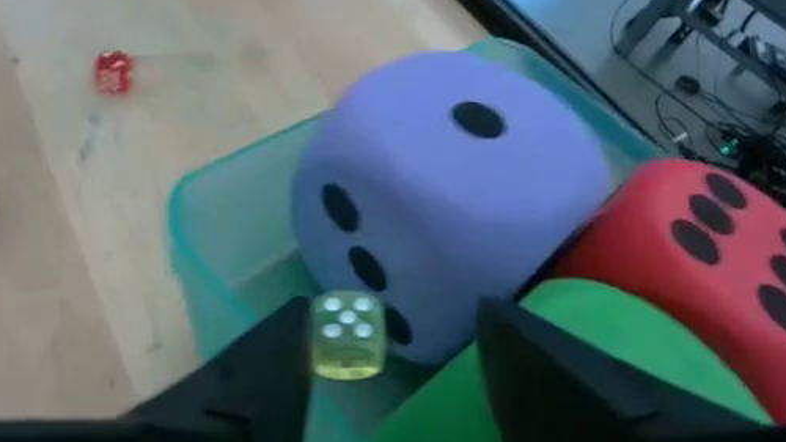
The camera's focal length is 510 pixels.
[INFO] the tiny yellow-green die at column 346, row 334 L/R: left
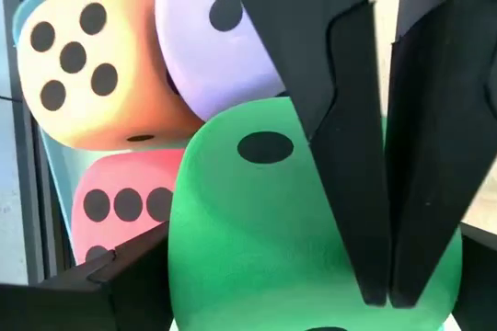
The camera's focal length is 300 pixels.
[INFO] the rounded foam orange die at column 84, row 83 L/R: left
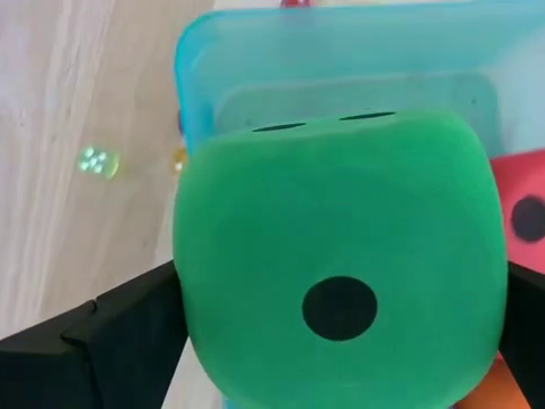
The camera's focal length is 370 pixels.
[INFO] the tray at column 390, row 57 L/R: right
